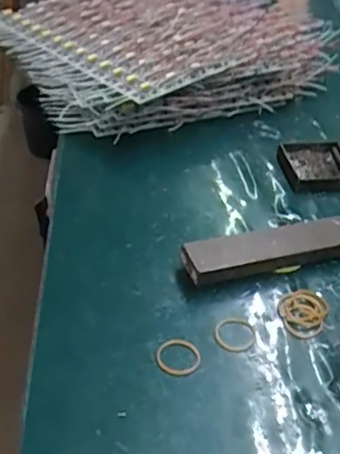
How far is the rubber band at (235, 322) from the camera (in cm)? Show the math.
Edge pixels: (213, 335), (255, 335)
Actual size ≈ 3.0 cm
Apparent size = 255 − 213 = 42 px
Focal length ≈ 580 px
Depth = focal length × actual size / apparent size = 580 × 3.0 / 42 = 41.4 cm
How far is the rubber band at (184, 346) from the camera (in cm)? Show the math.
Edge pixels: (155, 357), (201, 357)
Actual size ≈ 3.1 cm
Apparent size = 201 − 155 = 46 px
Depth = focal length × actual size / apparent size = 580 × 3.1 / 46 = 39.1 cm
